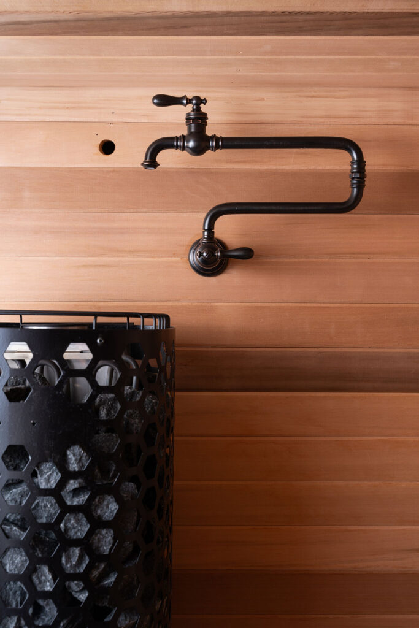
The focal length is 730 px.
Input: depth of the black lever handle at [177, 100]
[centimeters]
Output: About 118 centimeters from the camera.
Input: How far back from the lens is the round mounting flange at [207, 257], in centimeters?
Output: I'd estimate 124 centimeters.
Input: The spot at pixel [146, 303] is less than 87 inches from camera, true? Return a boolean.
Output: true
